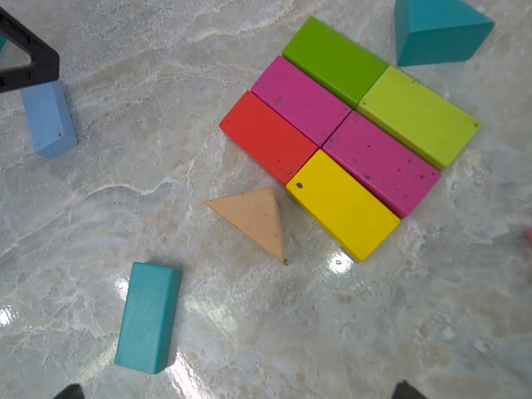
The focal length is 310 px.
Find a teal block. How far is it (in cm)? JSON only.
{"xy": [147, 323], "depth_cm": 19.6}
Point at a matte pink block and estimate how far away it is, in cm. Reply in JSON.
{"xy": [386, 166], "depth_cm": 17.9}
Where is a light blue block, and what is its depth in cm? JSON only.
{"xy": [47, 113], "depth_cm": 23.9}
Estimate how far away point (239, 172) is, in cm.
21.4
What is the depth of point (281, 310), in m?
0.19
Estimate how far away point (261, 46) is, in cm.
22.6
